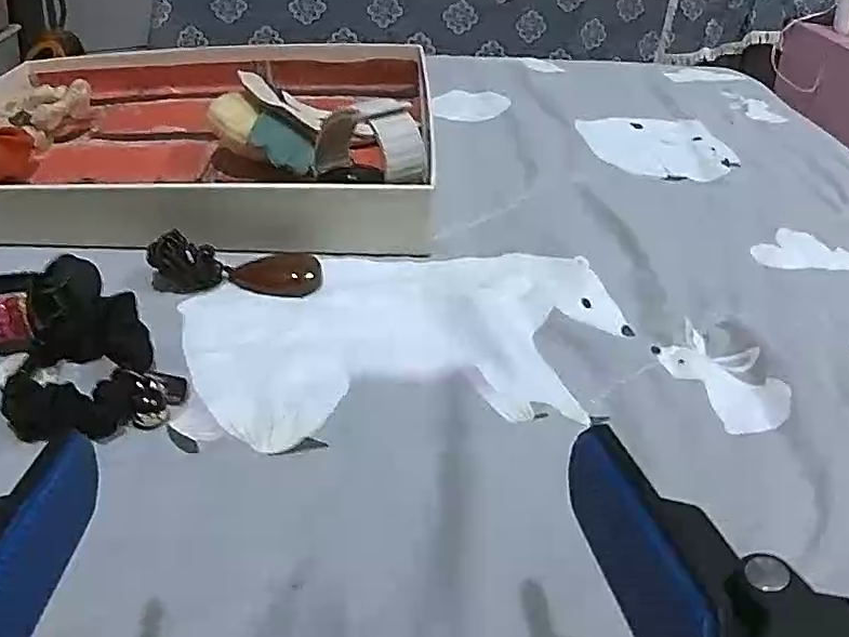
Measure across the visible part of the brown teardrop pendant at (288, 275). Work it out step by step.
Physical size ≈ 4.1 cm
Endpoints: (228, 275), (322, 275)
Size in the image = 322 - 228 = 94 px
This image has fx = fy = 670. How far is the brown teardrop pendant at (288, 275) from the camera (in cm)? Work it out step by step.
Depth = focal length · physical size / size in the image = 670 · 4.1 / 94 = 29.2 cm
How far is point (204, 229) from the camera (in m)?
0.30
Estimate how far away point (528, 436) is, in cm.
20.0
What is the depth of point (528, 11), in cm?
145.7
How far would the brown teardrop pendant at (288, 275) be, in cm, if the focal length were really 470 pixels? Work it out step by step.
Depth = focal length · physical size / size in the image = 470 · 4.1 / 94 = 20.5 cm
